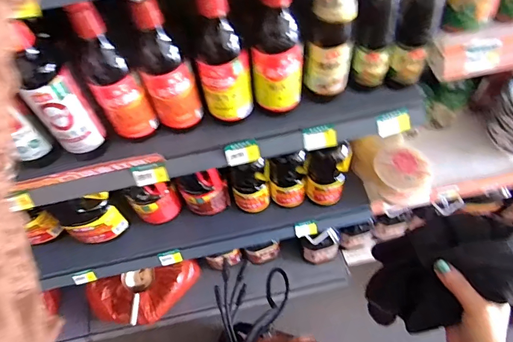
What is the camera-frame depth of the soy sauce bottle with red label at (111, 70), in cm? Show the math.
Opposite edges: (74, 3), (141, 138)
True size across the view ≈ 19.9 cm
Apparent size = √((141 - 74)² + (138 - 3)²) = 151 px
Focal length ≈ 380 px
Distance from the camera = focal length · true size / apparent size = 380 · 19.9 / 151 = 50.1 cm
